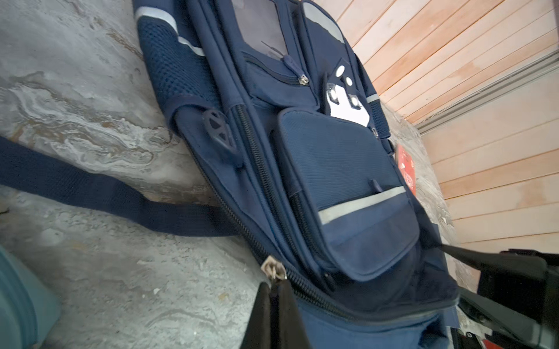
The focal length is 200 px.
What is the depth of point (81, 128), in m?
0.148
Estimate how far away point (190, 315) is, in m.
0.149
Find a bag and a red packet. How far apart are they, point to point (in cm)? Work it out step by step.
Bag: pixel (266, 96), depth ≈ 17.8 cm
Red packet: pixel (404, 160), depth ≈ 49.9 cm
Gap across the image ≈ 34.2 cm
Depth gap = 49.9 - 17.8 = 32.1 cm
Total distance = sqrt(gap across the image^2 + depth gap^2) = sqrt(34.2^2 + 32.1^2) = 46.9 cm
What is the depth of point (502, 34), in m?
0.477
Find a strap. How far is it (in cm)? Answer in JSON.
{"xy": [51, 184], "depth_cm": 12.4}
